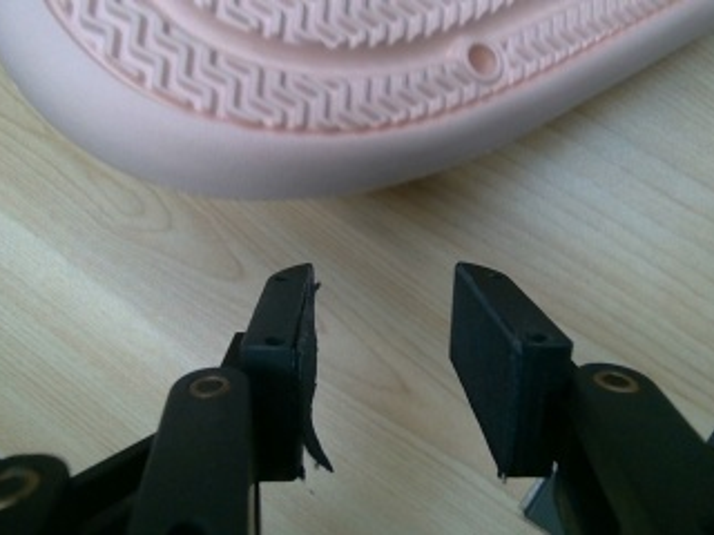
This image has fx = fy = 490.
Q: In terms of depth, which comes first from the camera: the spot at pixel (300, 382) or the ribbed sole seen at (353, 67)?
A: the spot at pixel (300, 382)
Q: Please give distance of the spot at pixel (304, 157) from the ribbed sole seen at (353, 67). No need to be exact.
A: 23 mm
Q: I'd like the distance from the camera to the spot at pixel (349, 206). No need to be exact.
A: 195 mm
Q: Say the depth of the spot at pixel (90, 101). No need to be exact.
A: 94 mm
